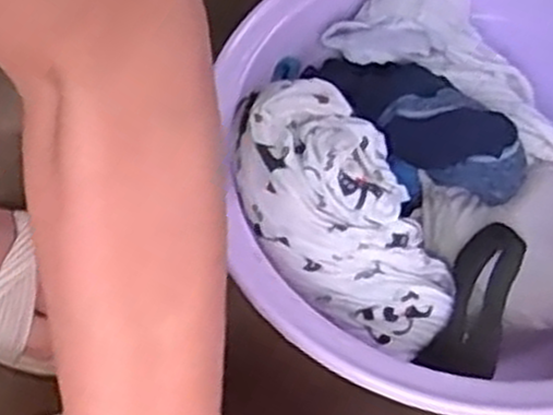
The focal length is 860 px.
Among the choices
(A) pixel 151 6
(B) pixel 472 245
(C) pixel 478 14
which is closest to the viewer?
(A) pixel 151 6

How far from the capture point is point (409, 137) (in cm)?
53.1

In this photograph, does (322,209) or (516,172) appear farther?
(516,172)

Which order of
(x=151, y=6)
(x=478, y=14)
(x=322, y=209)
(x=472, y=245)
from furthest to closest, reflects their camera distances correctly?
(x=478, y=14)
(x=472, y=245)
(x=322, y=209)
(x=151, y=6)

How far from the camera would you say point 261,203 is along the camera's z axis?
1.545 ft

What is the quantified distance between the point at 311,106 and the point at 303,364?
15.8 centimetres

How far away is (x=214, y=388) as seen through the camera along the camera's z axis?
11.36 inches

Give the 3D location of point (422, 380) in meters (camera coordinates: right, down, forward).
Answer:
(0.070, 0.083, 0.414)

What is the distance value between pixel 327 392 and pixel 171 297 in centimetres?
27.0

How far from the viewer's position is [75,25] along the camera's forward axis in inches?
8.66

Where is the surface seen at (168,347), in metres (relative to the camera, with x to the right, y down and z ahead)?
(-0.035, 0.045, 0.277)

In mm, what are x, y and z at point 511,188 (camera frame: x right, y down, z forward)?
(141, -12, 522)

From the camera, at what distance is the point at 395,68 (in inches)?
22.01

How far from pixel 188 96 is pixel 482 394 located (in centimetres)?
22.5

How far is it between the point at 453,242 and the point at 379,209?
0.226 feet

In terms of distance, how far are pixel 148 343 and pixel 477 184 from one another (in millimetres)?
302

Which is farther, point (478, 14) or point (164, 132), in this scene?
point (478, 14)

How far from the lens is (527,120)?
1.796 ft

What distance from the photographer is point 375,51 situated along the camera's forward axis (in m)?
0.558

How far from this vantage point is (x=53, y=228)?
26.5cm

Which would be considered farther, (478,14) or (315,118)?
(478,14)

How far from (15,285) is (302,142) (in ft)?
0.644

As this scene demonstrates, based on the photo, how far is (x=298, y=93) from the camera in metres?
0.482
